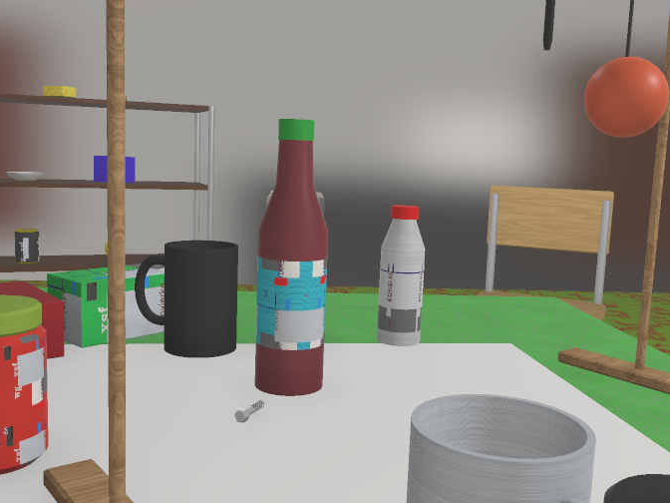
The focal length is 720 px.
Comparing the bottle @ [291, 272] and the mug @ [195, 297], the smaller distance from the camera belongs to the bottle.
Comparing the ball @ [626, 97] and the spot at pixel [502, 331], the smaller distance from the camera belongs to the ball @ [626, 97].
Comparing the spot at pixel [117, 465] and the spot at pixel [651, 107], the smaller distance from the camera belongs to the spot at pixel [117, 465].
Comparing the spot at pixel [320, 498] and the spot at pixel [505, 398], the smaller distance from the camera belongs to the spot at pixel [505, 398].
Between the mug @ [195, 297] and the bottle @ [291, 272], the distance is 14.7 cm.
